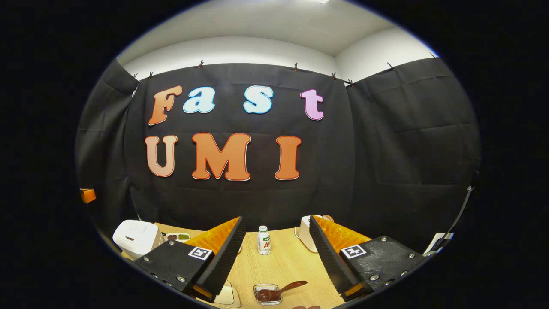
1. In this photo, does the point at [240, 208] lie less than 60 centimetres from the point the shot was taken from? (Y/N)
N.
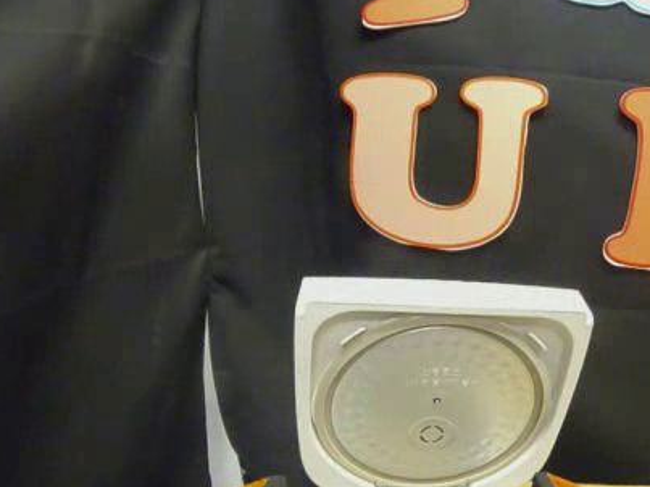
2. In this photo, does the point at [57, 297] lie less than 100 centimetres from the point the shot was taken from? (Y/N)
Y.
